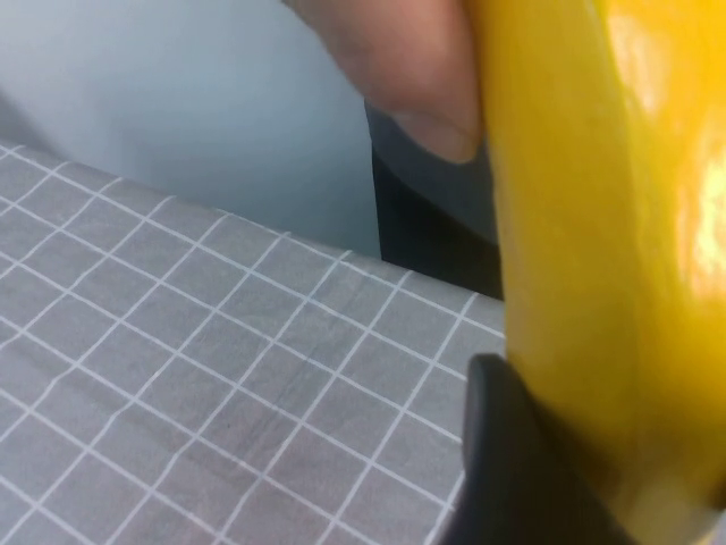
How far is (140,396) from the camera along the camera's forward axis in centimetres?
46.8

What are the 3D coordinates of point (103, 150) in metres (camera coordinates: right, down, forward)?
(-0.268, -0.142, 0.722)

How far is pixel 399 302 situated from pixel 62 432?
9.64 inches

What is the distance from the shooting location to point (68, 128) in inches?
27.79

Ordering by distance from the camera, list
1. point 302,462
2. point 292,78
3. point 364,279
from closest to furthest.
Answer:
1. point 302,462
2. point 364,279
3. point 292,78

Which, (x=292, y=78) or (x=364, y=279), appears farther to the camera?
(x=292, y=78)

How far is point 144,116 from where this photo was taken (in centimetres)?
69.8

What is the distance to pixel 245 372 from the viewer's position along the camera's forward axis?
47.5cm

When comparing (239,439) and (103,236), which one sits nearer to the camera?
(239,439)

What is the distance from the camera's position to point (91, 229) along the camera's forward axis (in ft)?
1.854

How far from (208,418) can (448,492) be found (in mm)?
163

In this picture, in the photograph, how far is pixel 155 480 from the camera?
16.73 inches

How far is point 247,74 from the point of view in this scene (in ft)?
2.193

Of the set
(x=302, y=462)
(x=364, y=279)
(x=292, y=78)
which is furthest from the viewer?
(x=292, y=78)

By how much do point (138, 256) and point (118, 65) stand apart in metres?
0.229

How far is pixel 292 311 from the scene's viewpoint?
1.671 feet

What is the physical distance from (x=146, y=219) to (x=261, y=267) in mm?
114

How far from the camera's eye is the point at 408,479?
412 mm

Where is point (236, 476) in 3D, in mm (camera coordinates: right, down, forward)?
(-75, 113, 414)

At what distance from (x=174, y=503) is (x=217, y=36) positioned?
0.433m

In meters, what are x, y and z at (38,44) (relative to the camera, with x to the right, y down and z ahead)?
(-0.302, -0.227, 0.649)

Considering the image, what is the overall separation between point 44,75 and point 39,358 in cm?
32.0

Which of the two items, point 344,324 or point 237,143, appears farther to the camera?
point 237,143
